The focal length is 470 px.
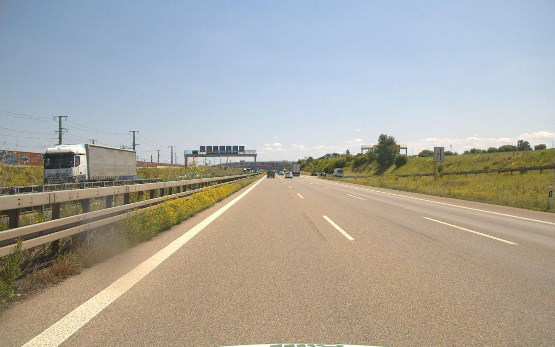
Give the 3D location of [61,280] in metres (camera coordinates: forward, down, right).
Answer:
(6.34, 1.42, -3.00)

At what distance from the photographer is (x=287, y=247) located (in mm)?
9545

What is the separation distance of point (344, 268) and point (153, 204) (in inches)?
261

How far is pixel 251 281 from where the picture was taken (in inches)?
258

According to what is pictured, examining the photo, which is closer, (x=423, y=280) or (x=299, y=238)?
(x=423, y=280)

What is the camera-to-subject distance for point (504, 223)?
591 inches

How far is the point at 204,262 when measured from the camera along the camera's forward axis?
7.91m

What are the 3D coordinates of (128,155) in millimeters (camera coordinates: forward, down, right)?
(49360, -1539, -16253)

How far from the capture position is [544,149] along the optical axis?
61867 millimetres

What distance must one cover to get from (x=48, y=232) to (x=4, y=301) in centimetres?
223

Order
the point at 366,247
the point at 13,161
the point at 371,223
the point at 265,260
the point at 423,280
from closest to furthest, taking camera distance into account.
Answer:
the point at 423,280
the point at 265,260
the point at 366,247
the point at 371,223
the point at 13,161

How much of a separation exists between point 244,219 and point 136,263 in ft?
24.4

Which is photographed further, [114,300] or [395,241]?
[395,241]

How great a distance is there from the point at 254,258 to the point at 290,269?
104cm

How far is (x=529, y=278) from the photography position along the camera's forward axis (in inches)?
273

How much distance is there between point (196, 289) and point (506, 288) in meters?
4.14

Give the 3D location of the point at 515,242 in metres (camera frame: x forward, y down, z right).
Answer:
(10.71, 1.56, 5.36)

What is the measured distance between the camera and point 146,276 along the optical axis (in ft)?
22.1

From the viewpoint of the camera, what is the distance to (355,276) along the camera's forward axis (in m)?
6.85

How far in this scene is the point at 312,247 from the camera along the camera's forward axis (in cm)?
958

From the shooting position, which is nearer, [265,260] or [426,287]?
[426,287]

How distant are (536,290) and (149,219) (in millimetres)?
7846

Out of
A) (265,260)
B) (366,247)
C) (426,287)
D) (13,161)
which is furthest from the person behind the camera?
(13,161)
